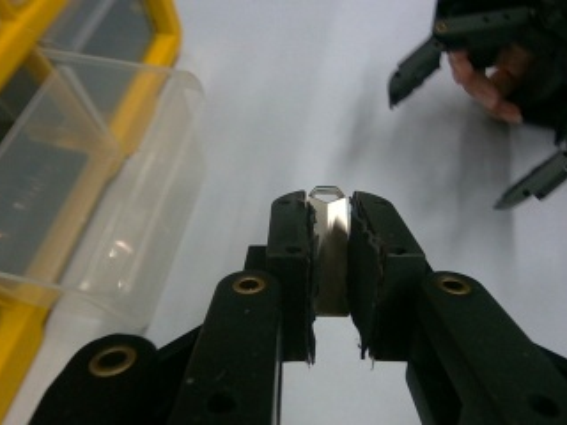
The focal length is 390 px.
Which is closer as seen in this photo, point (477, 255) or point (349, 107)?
point (477, 255)

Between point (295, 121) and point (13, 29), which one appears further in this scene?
point (295, 121)

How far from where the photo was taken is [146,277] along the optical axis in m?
0.21

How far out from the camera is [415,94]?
1.042 feet

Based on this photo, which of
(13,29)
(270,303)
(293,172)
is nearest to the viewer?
(270,303)

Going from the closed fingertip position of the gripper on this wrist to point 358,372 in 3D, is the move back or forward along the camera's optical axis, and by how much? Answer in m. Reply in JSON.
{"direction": "forward", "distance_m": 0.107}

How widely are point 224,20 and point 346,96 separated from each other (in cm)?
15.0

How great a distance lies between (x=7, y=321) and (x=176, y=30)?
252 millimetres

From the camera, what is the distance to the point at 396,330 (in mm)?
77

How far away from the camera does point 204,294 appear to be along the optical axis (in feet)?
0.81

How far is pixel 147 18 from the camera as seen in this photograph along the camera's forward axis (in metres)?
0.31

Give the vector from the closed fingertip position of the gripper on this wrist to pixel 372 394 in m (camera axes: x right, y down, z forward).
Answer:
(0.038, 0.095, 0.101)

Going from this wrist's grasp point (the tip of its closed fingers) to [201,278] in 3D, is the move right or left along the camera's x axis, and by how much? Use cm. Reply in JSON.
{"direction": "left", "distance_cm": 6.5}

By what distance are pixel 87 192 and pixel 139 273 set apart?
0.10 metres

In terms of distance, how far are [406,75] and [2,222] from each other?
0.733ft

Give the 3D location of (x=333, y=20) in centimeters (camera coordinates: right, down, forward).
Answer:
(4.9, -18.4, 36.6)

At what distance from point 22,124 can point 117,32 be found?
0.12m

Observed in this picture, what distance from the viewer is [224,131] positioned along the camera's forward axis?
307mm

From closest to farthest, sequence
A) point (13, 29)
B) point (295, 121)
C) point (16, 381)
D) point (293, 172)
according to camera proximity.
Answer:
point (13, 29) < point (16, 381) < point (293, 172) < point (295, 121)

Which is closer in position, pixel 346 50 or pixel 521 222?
pixel 521 222

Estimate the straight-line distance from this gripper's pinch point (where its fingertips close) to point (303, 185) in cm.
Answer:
17.0

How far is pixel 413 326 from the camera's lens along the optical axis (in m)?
0.08

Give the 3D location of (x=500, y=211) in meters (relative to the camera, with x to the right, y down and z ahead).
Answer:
(0.152, -0.001, 0.265)

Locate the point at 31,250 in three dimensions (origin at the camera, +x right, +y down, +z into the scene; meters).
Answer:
(-0.139, 0.021, 0.214)

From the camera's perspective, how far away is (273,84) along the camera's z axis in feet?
1.08

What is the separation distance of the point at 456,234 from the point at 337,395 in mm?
131

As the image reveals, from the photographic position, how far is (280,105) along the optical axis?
318 mm
